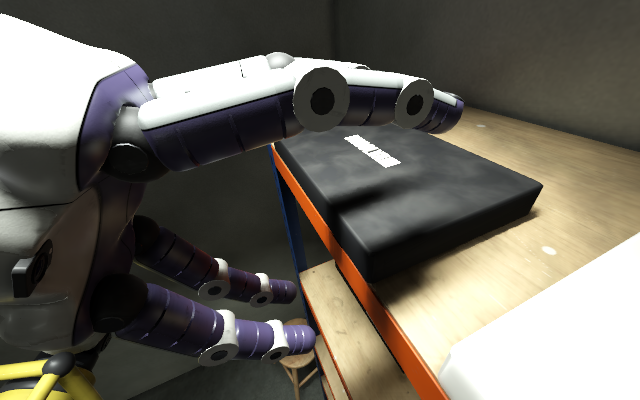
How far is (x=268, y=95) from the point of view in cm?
9.8

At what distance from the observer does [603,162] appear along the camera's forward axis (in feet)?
1.052

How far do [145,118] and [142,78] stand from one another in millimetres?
61

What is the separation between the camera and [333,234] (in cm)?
25.4

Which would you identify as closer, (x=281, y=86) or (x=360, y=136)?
(x=281, y=86)

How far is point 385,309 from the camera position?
7.37 inches

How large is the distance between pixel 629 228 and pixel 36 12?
1.263 metres

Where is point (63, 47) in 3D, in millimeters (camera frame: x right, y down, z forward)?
(-97, -57, 91)

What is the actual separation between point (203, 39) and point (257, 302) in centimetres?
92.9

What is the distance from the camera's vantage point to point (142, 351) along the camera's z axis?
1.482m

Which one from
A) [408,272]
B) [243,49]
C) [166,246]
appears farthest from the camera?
[243,49]

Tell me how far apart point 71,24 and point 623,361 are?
3.889 feet

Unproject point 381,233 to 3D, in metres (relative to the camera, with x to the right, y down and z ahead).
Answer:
(0.051, 0.028, 0.201)

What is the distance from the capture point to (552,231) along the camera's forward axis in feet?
0.766

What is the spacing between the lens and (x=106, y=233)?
0.427 ft

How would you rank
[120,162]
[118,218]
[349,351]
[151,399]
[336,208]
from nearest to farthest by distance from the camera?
[120,162]
[118,218]
[336,208]
[349,351]
[151,399]

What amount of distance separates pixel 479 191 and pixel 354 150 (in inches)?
6.11

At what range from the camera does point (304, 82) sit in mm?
100

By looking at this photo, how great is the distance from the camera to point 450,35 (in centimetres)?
54.0

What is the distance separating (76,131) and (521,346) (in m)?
0.214

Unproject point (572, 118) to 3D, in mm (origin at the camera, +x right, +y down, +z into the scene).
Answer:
(410, -132, 394)

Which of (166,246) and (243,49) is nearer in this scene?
(166,246)
